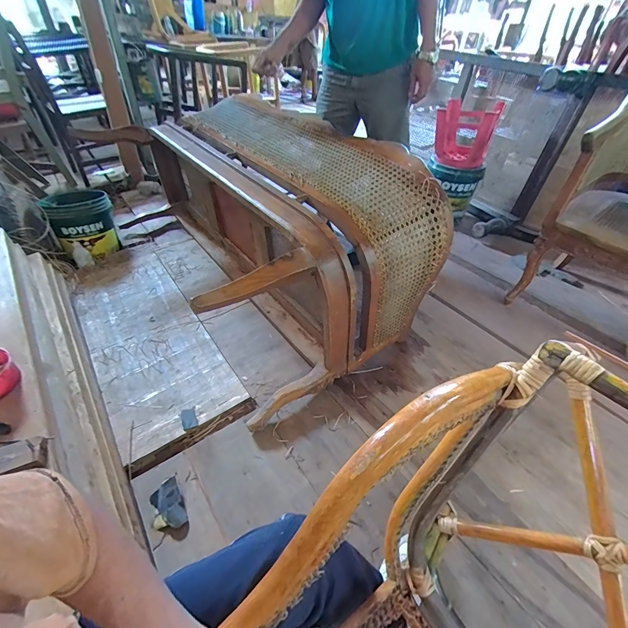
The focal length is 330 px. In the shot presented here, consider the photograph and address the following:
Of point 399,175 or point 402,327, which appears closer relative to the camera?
point 399,175

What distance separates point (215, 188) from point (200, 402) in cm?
95.6

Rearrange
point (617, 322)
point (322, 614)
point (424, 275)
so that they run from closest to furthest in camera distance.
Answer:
point (322, 614)
point (424, 275)
point (617, 322)

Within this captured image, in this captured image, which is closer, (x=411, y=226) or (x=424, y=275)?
(x=411, y=226)

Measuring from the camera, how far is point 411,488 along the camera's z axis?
52.3cm

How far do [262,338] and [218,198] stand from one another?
724 mm

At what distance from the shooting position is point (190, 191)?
6.584 feet

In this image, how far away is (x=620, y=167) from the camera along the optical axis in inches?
50.96

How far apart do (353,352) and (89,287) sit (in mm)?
1215

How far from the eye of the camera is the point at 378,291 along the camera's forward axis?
3.191 ft

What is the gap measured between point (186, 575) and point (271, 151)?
1249mm

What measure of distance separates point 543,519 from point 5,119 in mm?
2751

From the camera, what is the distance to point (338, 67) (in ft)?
4.391

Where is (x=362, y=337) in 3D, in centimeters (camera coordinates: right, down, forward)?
(16.1, 7.8, 110.8)

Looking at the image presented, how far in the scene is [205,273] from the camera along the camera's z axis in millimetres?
1592

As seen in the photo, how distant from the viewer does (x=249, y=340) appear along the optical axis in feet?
4.206

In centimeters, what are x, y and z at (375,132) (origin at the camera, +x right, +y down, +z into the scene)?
(27.5, -80.9, 147.9)

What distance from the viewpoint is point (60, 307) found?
1.186 metres

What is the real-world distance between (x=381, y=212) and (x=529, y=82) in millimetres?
1992

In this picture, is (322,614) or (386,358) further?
(386,358)

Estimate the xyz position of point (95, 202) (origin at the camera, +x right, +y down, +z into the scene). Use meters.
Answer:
(-1.062, -0.544, 1.614)

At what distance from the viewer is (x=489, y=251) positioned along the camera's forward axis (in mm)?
1826

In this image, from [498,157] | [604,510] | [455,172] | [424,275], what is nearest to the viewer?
[604,510]
